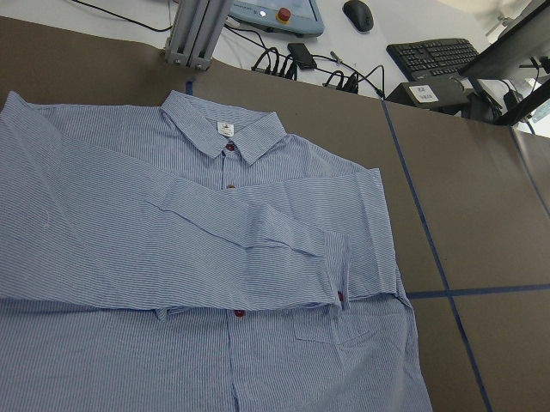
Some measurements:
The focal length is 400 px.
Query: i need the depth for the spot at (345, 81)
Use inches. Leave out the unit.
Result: 36
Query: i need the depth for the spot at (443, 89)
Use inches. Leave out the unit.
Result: 40
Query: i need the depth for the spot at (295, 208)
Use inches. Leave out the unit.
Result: 23
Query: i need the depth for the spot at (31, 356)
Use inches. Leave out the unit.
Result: 14
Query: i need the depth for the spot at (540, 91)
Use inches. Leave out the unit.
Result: 41
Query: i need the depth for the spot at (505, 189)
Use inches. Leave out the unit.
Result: 34
